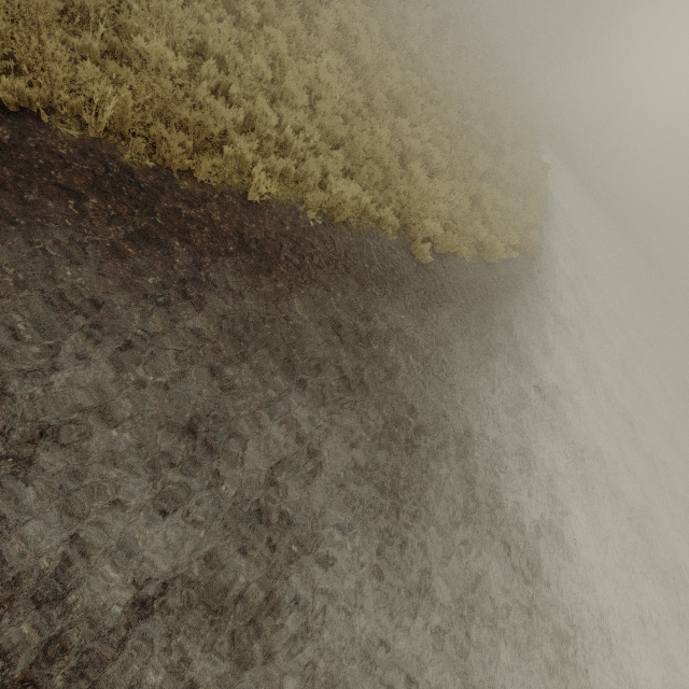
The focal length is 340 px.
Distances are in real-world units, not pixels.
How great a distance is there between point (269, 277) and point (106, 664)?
434 cm

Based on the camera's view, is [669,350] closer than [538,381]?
No

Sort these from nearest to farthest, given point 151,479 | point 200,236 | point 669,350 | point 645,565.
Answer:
point 151,479, point 200,236, point 645,565, point 669,350

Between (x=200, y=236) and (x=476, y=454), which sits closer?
(x=200, y=236)

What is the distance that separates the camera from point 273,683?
3318 mm

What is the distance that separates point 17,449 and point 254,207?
166 inches

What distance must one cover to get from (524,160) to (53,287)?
73.5 ft

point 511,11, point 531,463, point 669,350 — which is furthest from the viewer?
point 511,11

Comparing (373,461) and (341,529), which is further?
(373,461)

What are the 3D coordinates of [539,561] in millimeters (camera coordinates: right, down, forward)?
(3822, 4243, 6738)

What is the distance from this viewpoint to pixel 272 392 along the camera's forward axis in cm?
447

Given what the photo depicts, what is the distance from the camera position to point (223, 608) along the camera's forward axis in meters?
3.29

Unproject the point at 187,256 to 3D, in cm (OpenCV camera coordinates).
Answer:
(-201, -113, 443)

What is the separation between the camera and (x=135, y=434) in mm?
3373

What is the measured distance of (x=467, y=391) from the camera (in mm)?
7402

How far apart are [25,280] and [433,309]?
22.2 ft

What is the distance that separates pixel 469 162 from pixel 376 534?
13242 millimetres

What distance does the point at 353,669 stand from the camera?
382 cm

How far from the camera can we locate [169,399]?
3680 millimetres

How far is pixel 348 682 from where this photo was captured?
3.73 metres

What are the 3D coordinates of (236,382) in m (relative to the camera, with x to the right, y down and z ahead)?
(-1.32, 0.47, 4.21)
